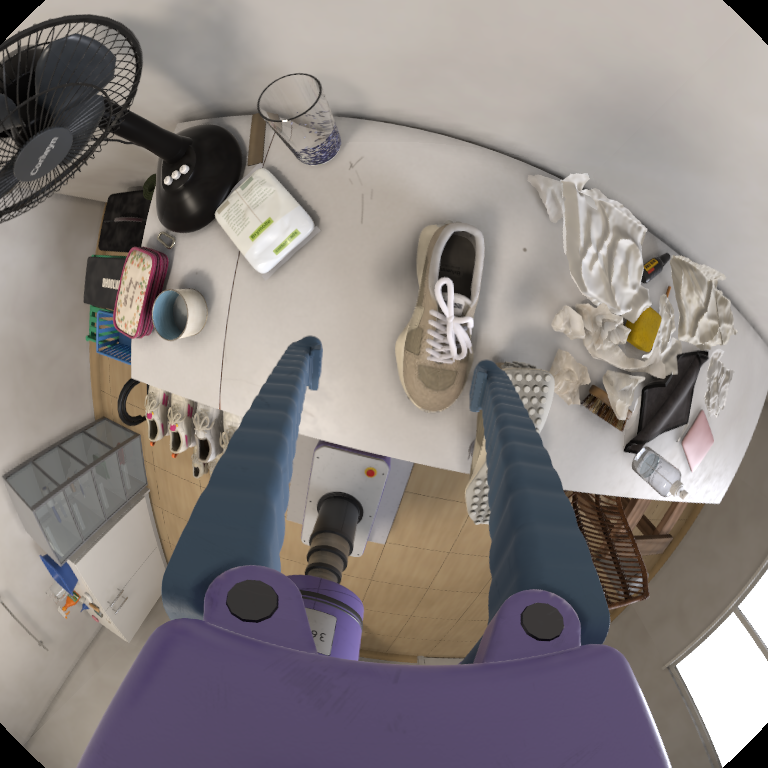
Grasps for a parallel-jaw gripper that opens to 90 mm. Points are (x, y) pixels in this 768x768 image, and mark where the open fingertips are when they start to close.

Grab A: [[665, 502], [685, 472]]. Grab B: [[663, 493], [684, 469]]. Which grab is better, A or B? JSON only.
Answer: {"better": "A", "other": "misses"}

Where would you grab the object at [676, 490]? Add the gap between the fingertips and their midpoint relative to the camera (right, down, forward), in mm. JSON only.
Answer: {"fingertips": [[666, 500], [686, 476]], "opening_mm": 63, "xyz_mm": [556, 198, 373]}

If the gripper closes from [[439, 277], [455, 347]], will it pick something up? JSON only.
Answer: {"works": false, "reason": "slips"}

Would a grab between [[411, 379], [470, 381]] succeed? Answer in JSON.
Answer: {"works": false, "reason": "finger_hits_object"}

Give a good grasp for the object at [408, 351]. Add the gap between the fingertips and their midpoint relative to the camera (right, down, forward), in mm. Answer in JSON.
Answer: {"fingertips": [[412, 313], [482, 312]], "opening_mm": 90, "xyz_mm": [79, -88, 370]}

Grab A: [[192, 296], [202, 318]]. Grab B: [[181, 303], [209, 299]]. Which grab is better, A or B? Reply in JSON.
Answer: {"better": "B", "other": "finger_hits_object"}

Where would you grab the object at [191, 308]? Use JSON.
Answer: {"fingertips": [[189, 285], [194, 338]]}

